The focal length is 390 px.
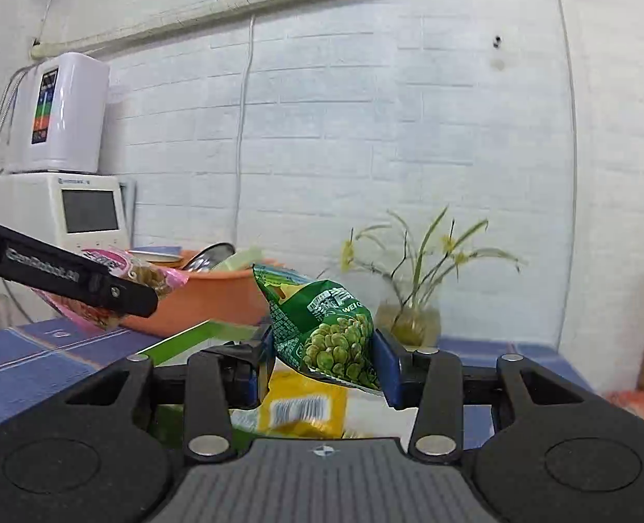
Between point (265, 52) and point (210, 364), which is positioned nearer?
point (210, 364)

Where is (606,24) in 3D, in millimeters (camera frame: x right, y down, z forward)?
(588, -477, 517)

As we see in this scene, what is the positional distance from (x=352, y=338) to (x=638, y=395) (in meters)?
0.738

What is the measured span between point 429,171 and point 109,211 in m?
0.708

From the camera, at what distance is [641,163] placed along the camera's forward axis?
0.537 metres

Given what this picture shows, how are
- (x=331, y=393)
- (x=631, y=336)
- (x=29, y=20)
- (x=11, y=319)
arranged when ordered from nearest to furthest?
(x=331, y=393), (x=631, y=336), (x=11, y=319), (x=29, y=20)

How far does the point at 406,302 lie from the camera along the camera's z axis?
1.959 feet

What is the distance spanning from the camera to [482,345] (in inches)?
24.84

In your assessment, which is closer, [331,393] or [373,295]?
[331,393]

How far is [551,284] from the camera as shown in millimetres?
620

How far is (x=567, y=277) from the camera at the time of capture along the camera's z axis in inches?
24.00

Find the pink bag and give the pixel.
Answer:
(132,272)

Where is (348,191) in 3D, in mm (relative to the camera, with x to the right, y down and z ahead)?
(50, -131, 717)

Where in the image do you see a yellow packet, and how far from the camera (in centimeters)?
[303, 410], 26.5 centimeters

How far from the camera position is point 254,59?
74.7cm

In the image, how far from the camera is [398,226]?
68.8 cm

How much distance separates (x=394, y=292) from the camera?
61.4 cm

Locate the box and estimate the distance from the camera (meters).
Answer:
(184, 340), 0.409 meters

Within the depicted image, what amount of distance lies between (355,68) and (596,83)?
48.7 cm

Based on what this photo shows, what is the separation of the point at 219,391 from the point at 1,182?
1.035m
